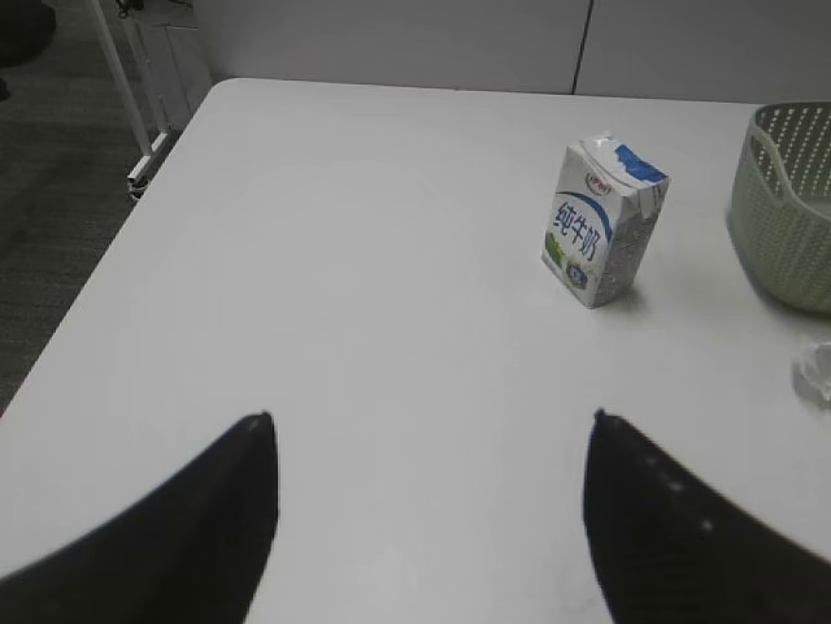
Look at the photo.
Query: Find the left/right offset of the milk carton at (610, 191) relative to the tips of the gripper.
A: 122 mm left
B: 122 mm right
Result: B
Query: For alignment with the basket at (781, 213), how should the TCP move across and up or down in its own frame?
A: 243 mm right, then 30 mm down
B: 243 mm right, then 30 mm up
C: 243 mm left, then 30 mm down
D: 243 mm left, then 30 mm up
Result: A
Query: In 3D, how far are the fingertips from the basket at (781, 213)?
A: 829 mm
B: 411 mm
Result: B
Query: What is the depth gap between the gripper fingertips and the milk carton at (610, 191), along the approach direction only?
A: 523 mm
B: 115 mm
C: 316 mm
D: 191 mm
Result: C
